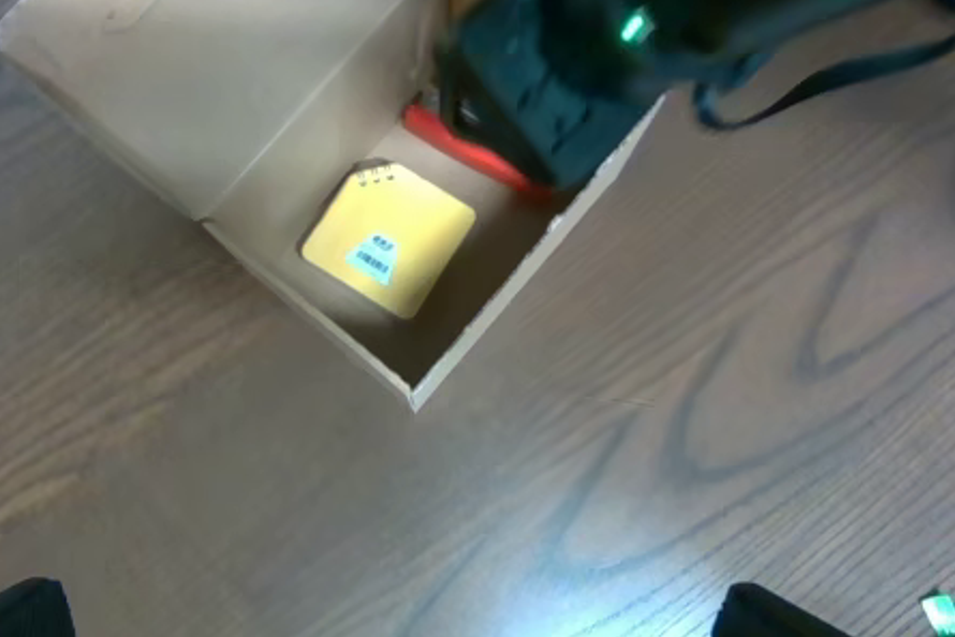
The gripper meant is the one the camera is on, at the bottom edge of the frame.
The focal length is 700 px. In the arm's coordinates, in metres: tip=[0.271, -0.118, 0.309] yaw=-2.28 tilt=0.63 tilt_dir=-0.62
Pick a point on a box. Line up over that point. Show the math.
Box: at (239, 84)
Going straight down, the gripper lands at: (418, 523)
Offset right in the picture ≈ -0.090 m
Offset up in the picture ≈ 0.223 m
Picture right, in the arm's axes = (cos(yaw), sin(yaw)) = (cos(-2.28), sin(-2.28)) = (-0.651, -0.759)
Picture up, in the arm's axes = (-sin(yaw), cos(yaw)) = (0.759, -0.651)
Move = offset right · picture right + offset up · picture up = -0.090 · (-0.651, -0.759) + 0.223 · (0.759, -0.651) = (0.228, -0.077) m
Goal = tip + move = (0.271, -0.118) + (0.228, -0.077) = (0.499, -0.195) m
Distance to move = √(0.228² + (-0.077)²) = 0.241 m
Lined up already (within 0.02 m)? 0.241 ≥ 0.02, so no
